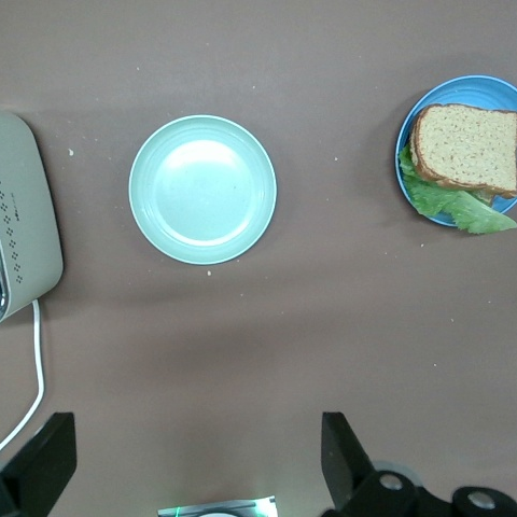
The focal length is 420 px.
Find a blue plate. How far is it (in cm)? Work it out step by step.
Location: (203, 178)
Opposite edges: (203, 115), (203, 264)
Size in pixels = 264 - 115 = 149 px
Physical size: about 20.0 cm
Distance from the camera = focal length * physical size / size in pixels = 420 * 20.0 / 149 = 56.4 cm
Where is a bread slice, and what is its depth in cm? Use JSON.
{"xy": [463, 145], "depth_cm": 53.0}
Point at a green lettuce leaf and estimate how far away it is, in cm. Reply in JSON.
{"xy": [473, 215], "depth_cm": 54.3}
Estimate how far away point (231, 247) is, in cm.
58.7
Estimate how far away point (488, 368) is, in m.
0.65
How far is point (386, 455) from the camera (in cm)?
67.5
